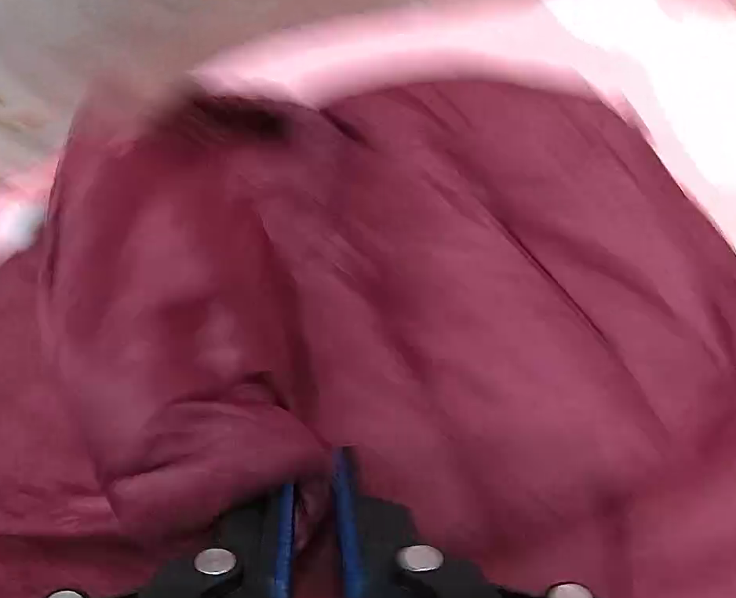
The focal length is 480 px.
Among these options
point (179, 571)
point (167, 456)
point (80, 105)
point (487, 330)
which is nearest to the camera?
point (179, 571)

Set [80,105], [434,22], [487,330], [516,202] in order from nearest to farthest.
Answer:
[487,330] → [516,202] → [434,22] → [80,105]

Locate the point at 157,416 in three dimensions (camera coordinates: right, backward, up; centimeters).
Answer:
(-4.6, -9.8, -2.6)

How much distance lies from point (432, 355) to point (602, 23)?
317 millimetres

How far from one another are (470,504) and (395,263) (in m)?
0.086

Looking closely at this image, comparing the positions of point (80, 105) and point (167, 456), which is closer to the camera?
point (167, 456)

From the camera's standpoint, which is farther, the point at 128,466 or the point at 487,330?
the point at 487,330

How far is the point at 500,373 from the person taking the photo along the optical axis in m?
0.129

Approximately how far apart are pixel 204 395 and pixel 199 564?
4.5 cm

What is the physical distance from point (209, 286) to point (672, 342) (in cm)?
13.6

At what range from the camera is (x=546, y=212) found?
0.546ft

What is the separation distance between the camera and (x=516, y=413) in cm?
12.0

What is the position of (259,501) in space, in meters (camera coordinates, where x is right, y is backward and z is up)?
(-0.020, -0.086, -0.039)

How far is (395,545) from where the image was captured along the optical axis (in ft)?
0.245

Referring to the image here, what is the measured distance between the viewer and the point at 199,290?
0.127 m

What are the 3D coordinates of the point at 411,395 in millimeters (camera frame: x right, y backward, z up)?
(12, -131, -26)

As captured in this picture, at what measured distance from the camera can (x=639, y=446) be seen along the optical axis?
0.107 meters

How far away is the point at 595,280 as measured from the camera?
0.146 meters

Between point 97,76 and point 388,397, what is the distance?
433 mm

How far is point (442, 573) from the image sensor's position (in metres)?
0.065

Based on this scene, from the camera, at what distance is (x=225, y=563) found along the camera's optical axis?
66 mm

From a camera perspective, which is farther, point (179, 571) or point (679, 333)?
point (679, 333)

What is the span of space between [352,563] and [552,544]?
0.054 m
